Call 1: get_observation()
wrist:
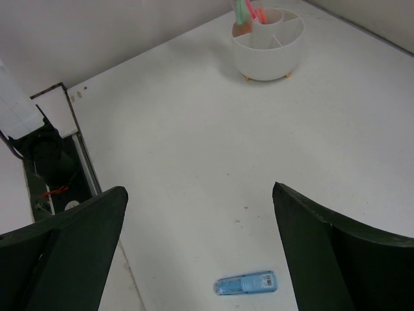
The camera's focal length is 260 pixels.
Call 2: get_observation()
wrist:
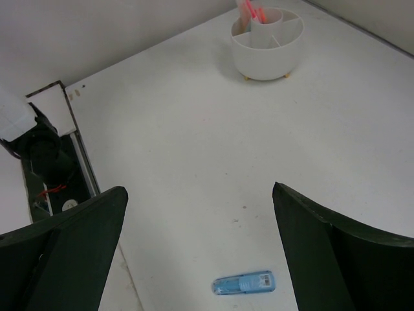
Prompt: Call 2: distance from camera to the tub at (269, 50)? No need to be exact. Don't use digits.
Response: four hundred eighty-one millimetres

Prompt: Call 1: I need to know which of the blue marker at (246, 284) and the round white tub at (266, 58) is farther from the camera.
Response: the round white tub

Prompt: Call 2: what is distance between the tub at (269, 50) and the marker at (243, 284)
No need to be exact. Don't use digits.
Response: four hundred five millimetres

